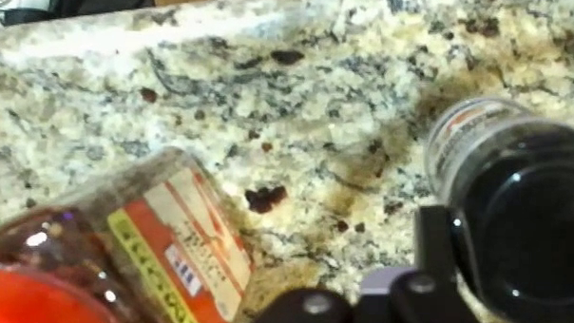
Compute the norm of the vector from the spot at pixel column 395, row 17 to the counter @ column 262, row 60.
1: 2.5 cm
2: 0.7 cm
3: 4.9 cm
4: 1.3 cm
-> 3
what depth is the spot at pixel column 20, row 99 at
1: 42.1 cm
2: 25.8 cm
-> 2
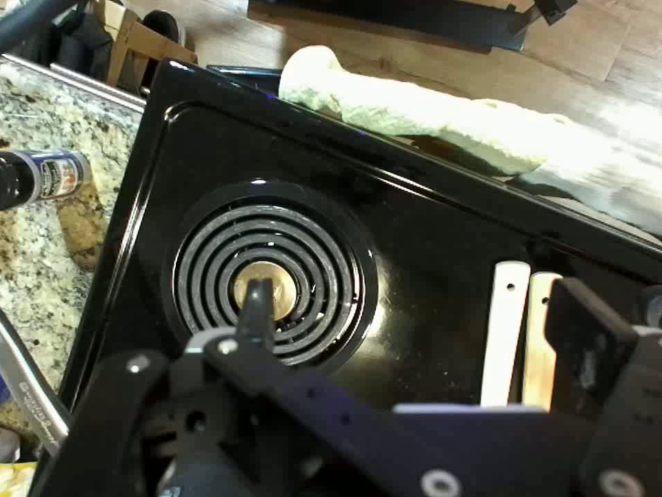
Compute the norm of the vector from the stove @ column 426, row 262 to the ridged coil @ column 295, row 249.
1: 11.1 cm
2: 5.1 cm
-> 1
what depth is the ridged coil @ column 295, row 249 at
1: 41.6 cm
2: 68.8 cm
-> 1
